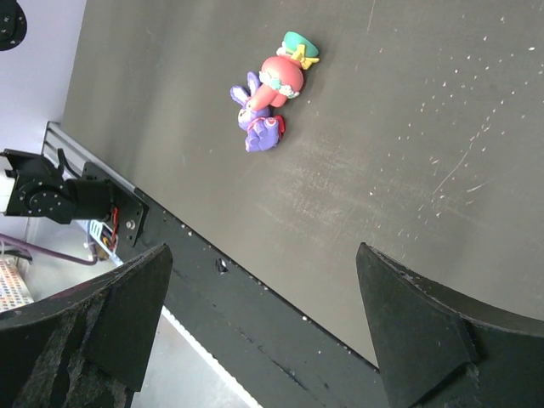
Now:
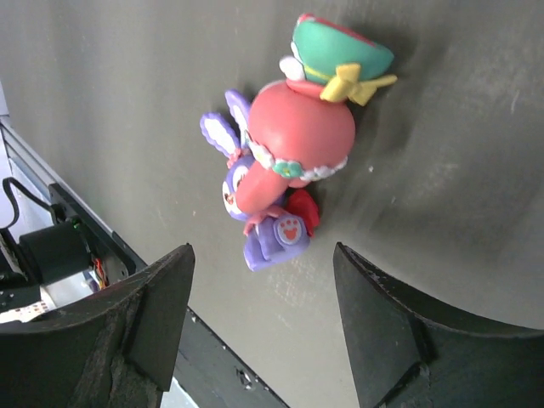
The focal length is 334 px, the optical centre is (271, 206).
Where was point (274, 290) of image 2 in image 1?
[254, 183]
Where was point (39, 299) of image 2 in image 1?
[68, 222]
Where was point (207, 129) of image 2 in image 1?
[234, 92]
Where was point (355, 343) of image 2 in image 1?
on the gripper
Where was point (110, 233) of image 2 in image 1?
[133, 189]
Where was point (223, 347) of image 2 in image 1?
[210, 247]
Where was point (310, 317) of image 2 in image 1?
[273, 192]
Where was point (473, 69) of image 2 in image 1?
[344, 58]
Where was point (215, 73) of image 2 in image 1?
[242, 70]
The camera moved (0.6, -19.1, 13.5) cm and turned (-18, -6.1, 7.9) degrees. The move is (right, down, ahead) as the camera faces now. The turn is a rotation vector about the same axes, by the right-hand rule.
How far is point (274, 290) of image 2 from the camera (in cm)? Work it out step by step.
Same point in image 1: (254, 183)
Lens distortion: small
Corrected for the turn = (254, 183) rotated by (18, 6.1, -7.9) degrees = (279, 72)
Parallax in y = 72 - 290 = -218 px
Pixels from centre = 72 - 206 = -134 px
Depth = (focal length * move down - pixels from centre * move ahead) / parallax = (334 * (-19.1) - (-134) * 13.5) / (-218) = (-6379.4 - (-1809)) / (-218) = -4570.4 / (-218) = 21.0 cm
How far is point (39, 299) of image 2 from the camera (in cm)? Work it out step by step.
Same point in image 1: (68, 222)
Lens distortion: small
Corrected for the turn = (68, 222) rotated by (18, 6.1, -7.9) degrees = (107, 142)
Parallax in y = 142 - 299 = -157 px
Pixels from centre = 142 - 206 = -64 px
Depth = (focal length * move down - pixels from centre * move ahead) / parallax = (334 * (-19.1) - (-64) * 13.5) / (-157) = (-6379.4 - (-864)) / (-157) = -5515.4 / (-157) = 35.1 cm
